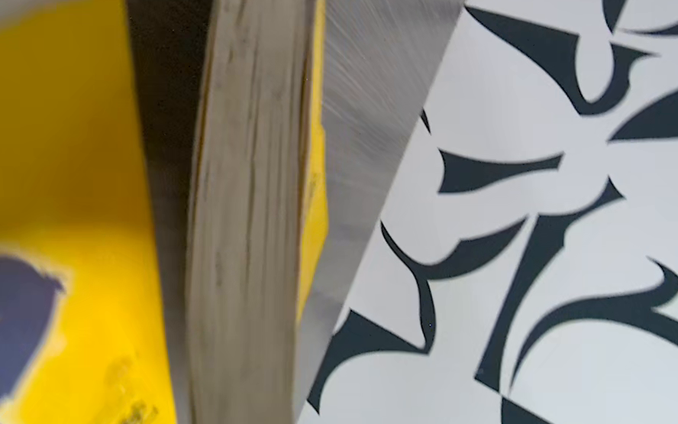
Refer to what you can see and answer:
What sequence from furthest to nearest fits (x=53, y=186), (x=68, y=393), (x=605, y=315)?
(x=605, y=315)
(x=68, y=393)
(x=53, y=186)

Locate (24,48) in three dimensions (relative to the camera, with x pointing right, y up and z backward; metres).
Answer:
(-0.051, 0.025, -0.074)

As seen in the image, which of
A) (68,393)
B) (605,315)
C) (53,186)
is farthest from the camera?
(605,315)

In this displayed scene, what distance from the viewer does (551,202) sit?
1.774 ft

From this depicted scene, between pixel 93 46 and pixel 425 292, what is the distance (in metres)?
0.505

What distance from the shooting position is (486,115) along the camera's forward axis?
55.6 centimetres

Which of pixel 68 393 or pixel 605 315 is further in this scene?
pixel 605 315

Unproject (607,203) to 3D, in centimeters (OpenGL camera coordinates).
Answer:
(23.7, 1.1, -53.1)

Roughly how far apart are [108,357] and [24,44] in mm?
90

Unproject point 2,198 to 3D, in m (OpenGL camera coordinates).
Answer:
(-0.060, 0.002, -0.082)

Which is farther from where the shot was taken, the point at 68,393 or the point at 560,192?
the point at 560,192

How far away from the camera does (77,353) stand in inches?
4.86

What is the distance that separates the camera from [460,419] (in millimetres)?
553

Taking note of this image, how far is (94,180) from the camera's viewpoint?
0.337 ft

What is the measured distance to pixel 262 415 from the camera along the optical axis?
0.245 feet

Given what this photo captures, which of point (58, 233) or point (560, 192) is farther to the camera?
point (560, 192)

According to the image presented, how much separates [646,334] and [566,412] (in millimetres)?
94

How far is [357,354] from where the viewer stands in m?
0.579

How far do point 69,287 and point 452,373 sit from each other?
1.621 ft

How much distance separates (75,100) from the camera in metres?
0.089

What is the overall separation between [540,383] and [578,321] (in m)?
0.064

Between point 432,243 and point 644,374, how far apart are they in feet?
0.648

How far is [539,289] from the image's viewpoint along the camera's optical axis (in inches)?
21.30
